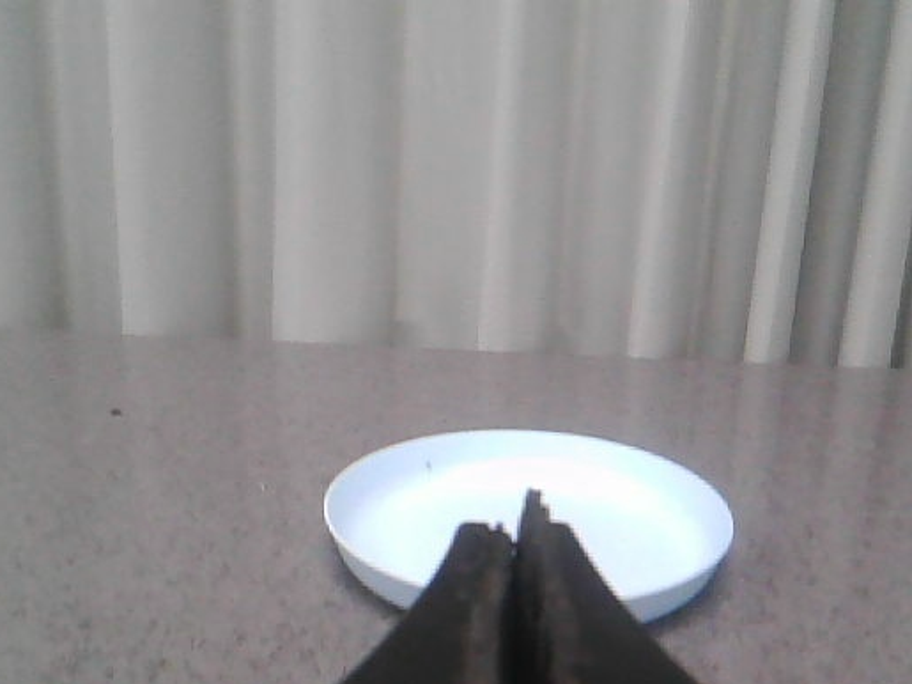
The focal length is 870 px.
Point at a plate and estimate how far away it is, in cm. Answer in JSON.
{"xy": [652, 527], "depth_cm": 42.1}
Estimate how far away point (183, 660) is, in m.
0.300
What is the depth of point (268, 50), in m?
0.688
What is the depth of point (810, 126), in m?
0.702
